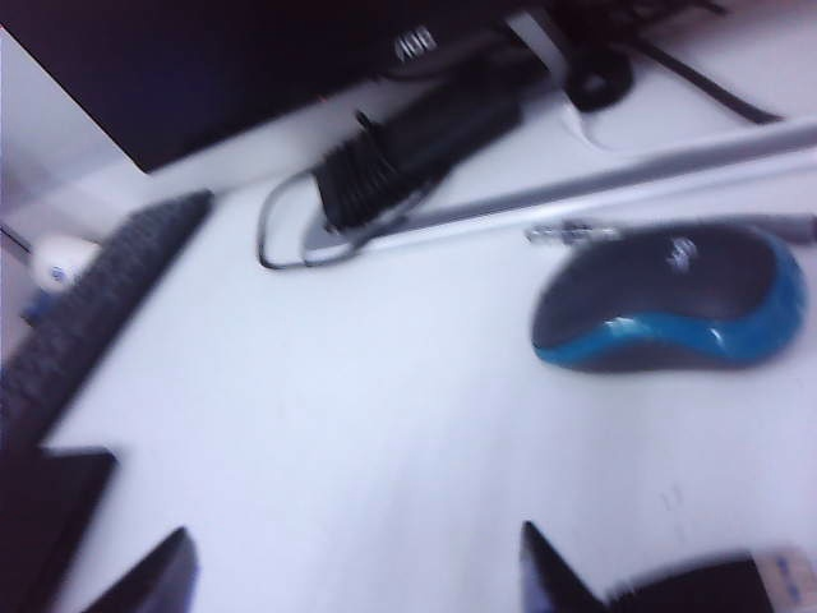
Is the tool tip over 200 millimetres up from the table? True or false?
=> false
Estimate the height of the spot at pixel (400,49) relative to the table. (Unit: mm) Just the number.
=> 90
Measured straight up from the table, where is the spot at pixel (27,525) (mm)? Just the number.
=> 15
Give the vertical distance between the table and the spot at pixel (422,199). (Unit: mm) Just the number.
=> 0
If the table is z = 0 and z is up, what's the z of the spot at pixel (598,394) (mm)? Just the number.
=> 0
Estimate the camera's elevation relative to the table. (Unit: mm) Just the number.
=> 193
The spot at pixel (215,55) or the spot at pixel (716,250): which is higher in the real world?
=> spot at pixel (215,55)
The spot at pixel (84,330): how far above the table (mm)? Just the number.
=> 23
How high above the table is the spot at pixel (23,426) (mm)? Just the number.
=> 21
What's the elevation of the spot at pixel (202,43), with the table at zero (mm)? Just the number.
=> 141
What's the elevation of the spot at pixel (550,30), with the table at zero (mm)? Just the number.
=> 42
